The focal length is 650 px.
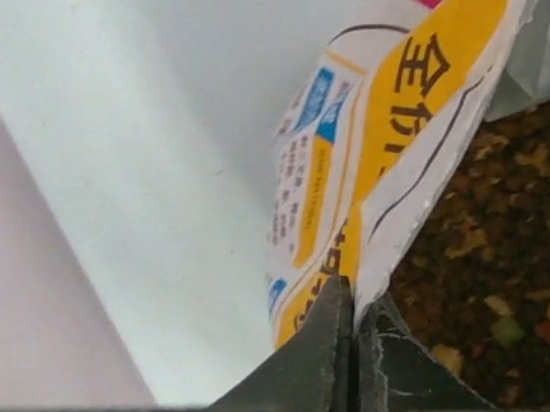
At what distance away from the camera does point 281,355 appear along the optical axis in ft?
0.320

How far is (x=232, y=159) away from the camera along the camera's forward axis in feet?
1.553

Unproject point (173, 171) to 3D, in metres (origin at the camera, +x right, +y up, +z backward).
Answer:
(-0.073, 0.025, -0.502)

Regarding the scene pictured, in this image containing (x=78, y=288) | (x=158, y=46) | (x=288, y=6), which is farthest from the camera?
(x=78, y=288)

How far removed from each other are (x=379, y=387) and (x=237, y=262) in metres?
0.407

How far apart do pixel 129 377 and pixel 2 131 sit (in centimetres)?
23.7

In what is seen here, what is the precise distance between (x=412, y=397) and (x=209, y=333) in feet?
1.463

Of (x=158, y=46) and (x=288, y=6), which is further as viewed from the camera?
(x=158, y=46)

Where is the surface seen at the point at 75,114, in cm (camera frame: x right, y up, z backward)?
(-15.5, 7.2, -54.1)

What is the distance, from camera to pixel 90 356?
58.4 centimetres

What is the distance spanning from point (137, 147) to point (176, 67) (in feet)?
0.237

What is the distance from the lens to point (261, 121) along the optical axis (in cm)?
45.6

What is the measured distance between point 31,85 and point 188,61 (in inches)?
6.21

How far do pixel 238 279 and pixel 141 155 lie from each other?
0.397ft

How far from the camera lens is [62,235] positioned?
57.8 centimetres

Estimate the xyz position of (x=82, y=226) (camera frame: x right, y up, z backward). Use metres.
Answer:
(-0.155, -0.017, -0.561)

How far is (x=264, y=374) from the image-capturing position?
90 mm

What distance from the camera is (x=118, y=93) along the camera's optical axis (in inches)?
20.25

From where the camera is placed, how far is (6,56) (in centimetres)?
56.7

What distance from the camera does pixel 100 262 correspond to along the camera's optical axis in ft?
1.833

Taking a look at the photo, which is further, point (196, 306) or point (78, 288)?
point (78, 288)

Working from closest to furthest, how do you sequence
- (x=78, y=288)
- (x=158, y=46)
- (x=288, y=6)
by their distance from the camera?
(x=288, y=6), (x=158, y=46), (x=78, y=288)
